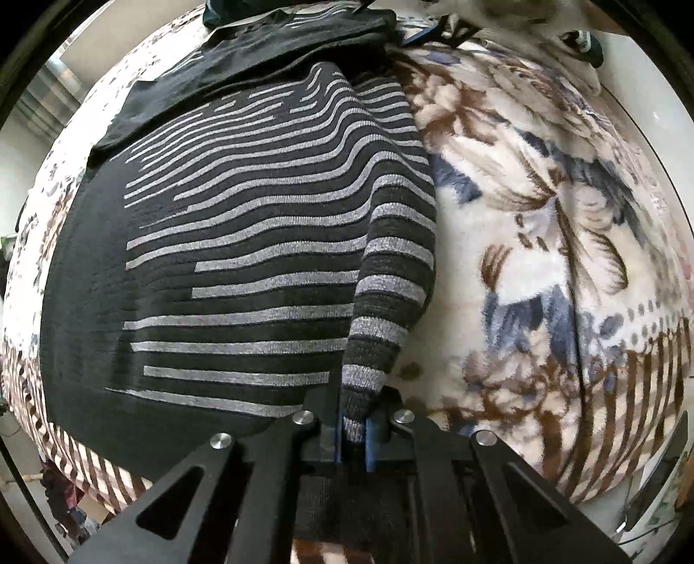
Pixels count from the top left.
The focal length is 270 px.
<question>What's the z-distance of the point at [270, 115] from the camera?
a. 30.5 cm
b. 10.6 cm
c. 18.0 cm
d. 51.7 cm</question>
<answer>c</answer>
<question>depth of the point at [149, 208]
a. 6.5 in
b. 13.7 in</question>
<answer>a</answer>
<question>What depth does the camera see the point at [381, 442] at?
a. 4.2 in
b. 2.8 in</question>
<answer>b</answer>
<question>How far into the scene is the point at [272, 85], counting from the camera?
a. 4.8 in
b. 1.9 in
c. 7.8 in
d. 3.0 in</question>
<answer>c</answer>
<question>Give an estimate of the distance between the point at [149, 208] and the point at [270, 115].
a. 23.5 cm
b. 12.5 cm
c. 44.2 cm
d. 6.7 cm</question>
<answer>b</answer>
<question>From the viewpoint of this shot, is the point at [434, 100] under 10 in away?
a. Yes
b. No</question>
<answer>a</answer>
